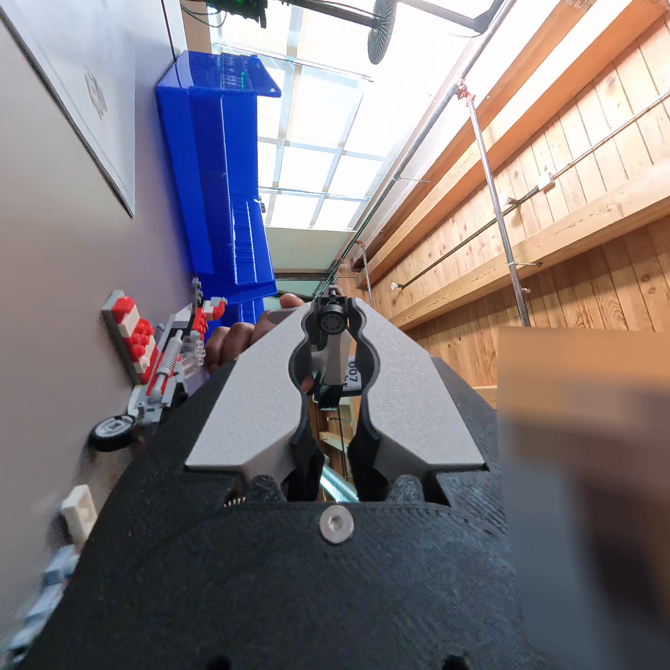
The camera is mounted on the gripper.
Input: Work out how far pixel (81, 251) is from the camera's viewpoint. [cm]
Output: About 10.6 centimetres from the camera.
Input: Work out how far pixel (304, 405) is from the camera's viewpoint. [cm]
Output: About 7.8 centimetres from the camera.
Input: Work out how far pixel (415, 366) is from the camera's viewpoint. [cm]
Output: About 9.2 centimetres from the camera.
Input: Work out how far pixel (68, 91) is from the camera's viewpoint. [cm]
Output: About 10.4 centimetres from the camera.
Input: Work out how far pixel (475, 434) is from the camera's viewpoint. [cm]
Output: About 7.1 centimetres from the camera.
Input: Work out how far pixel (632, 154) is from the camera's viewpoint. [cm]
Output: About 195.1 centimetres from the camera.
